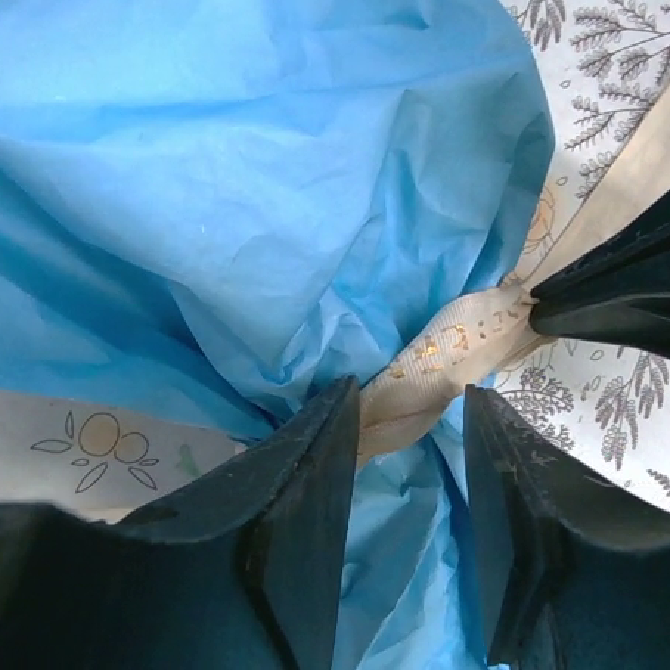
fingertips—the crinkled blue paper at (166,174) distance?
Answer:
Close to 72mm.
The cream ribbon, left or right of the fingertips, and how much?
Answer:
17mm right.
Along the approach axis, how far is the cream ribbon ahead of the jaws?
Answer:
That'd be 17mm.
